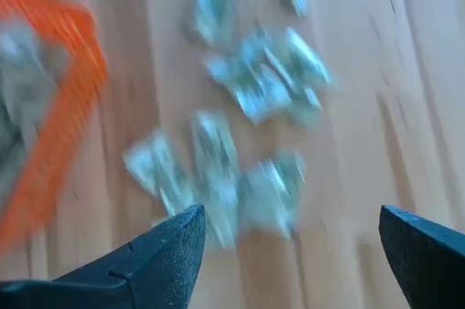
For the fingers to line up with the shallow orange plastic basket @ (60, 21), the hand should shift 14.2 cm to the left.
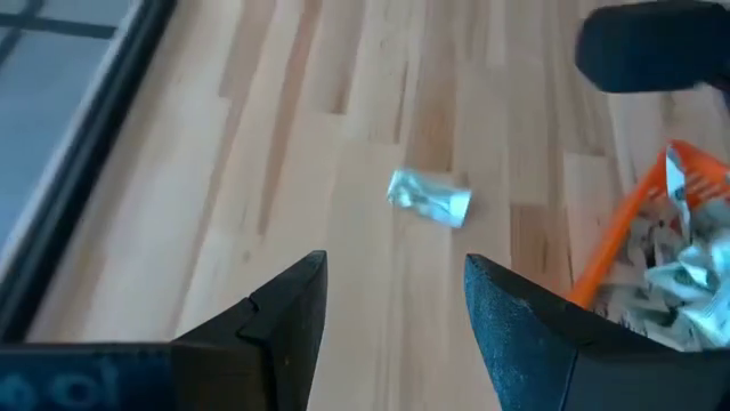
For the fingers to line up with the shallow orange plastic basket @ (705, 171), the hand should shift 20.9 cm to the right.
